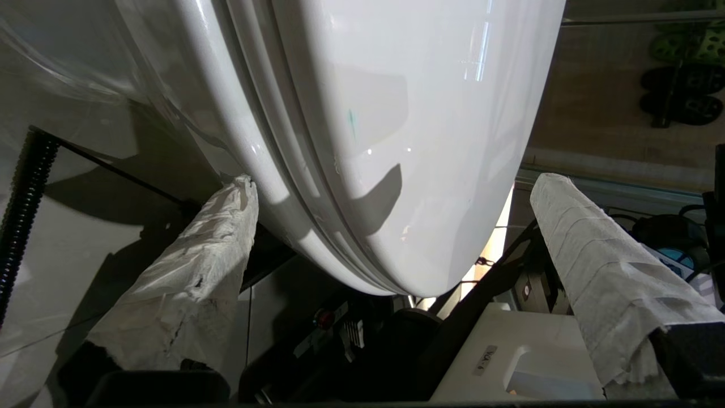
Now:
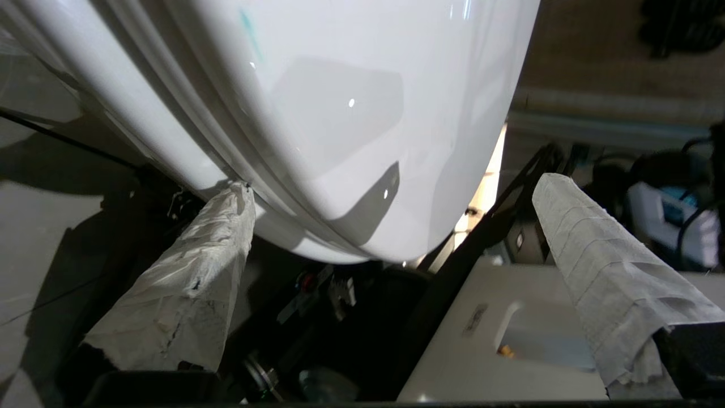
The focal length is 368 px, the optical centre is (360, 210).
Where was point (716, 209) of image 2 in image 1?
[712, 272]
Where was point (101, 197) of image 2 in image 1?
[141, 227]
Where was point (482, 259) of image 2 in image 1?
[492, 304]
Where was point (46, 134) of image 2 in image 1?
[106, 168]
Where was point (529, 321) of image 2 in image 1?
[535, 364]
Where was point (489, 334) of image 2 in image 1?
[498, 373]
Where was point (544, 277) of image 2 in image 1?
[550, 323]
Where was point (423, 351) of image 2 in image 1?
[436, 388]
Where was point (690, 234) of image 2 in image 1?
hidden
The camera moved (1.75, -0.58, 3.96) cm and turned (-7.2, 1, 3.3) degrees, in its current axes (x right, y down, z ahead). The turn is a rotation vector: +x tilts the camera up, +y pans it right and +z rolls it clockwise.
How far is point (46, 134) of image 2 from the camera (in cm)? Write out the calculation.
Match in image 1: (106, 168)
Lens distortion: small
Corrected for the turn = (106, 168) rotated by (7.2, -1, -3.3) degrees = (88, 135)
Disparity in x = 88 - 46 = 42 px
Pixels from centre = 88 - 360 = -272 px
Depth = (focal length × move right - pixels from centre × move ahead) / disparity = (368 × 1.75 - (-272) × 3.96) / 42 = (644 - (-1077.12)) / 42 = 1721.12 / 42 = 41.0 cm
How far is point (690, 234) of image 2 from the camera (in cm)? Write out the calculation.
Match in image 1: hidden, so can't triangulate
Depth ≈ 43.6 cm
